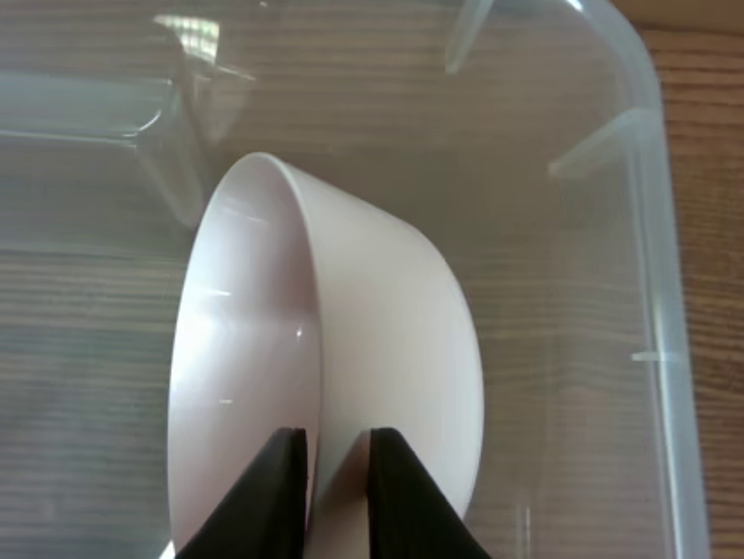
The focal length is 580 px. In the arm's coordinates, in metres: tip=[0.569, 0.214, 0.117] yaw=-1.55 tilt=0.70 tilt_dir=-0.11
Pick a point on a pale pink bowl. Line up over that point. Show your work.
Pale pink bowl: pixel (350, 361)
Spot straight below the gripper: (325, 463)
Error right in the image ≈ 0.004 m
Error up in the image ≈ 0.016 m
Image right, in the arm's axes = (cos(yaw), sin(yaw)) = (cos(-1.55), sin(-1.55)) = (0.021, -1.000)
Image up, in the arm's axes = (-sin(yaw), cos(yaw)) = (1.000, 0.021)
Move = error right × image right + error up × image up = 0.004 × (0.021, -1.000) + 0.016 × (1.000, 0.021) = (0.016, -0.004) m
New position = tip + move = (0.569, 0.214) + (0.016, -0.004) = (0.585, 0.210) m
Distance to move = √(0.016² + (-0.004)²) = 0.016 m
Lined up before moving (within 0.02 m)? 0.016 < 0.02, so yes
